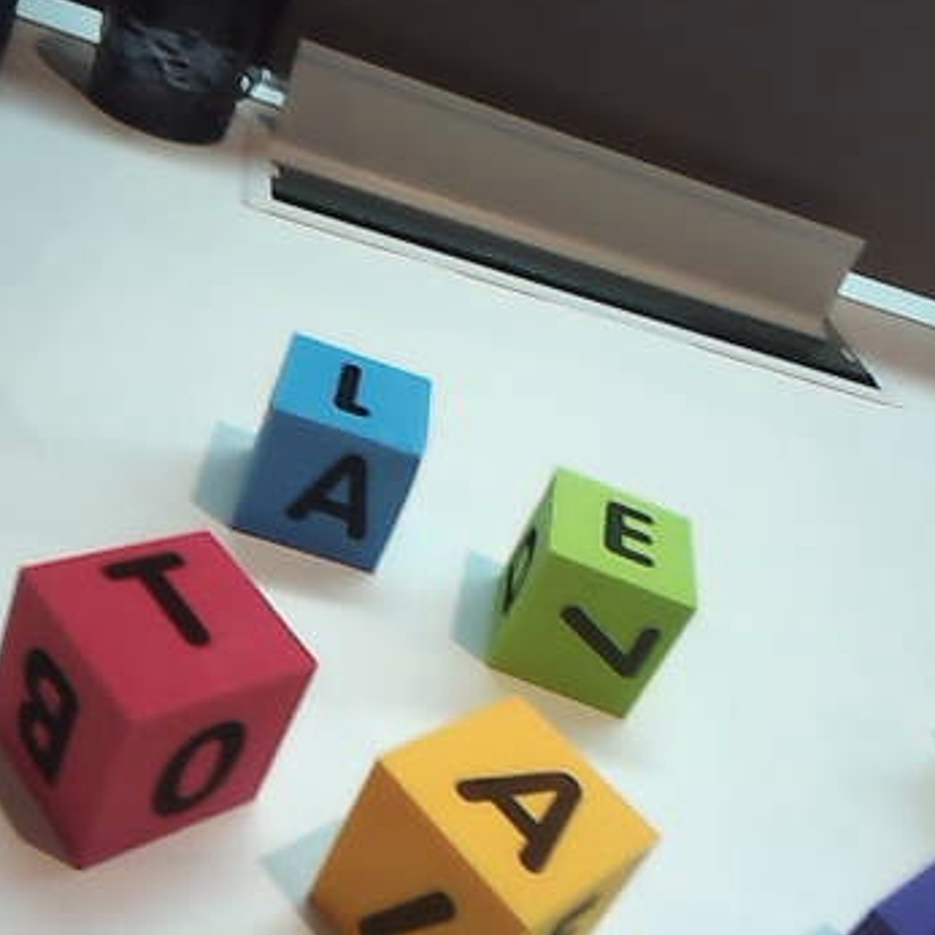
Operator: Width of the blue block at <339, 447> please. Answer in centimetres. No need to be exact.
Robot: 5 centimetres
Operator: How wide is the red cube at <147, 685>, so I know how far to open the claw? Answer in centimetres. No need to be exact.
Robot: 7 centimetres
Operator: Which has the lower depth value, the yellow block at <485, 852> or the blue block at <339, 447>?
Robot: the yellow block
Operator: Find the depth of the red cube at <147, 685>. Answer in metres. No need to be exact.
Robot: 0.26 metres
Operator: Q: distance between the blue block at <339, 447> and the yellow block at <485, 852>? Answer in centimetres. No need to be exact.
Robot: 16 centimetres
